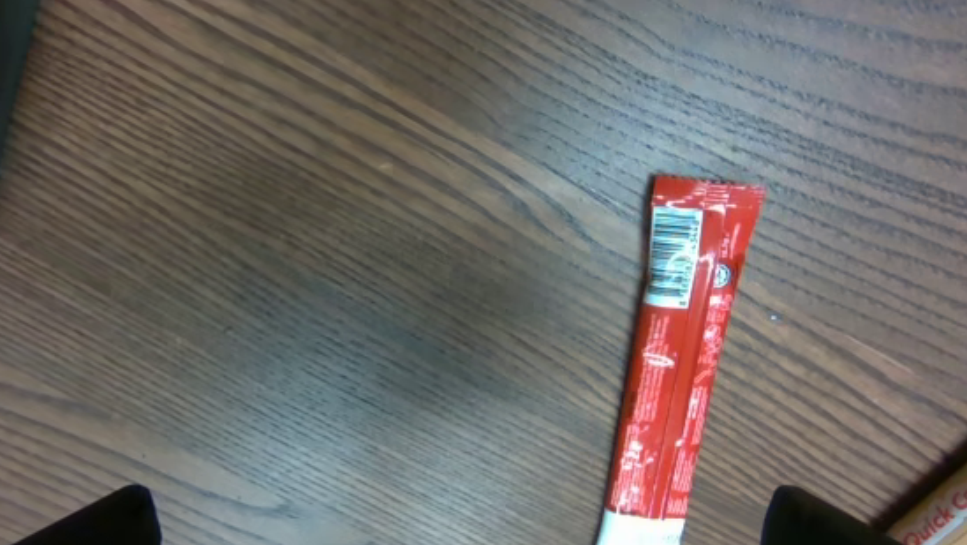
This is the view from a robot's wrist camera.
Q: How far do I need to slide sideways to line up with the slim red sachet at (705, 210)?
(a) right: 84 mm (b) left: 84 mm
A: a
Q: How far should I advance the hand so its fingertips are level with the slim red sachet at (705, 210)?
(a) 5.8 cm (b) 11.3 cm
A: b
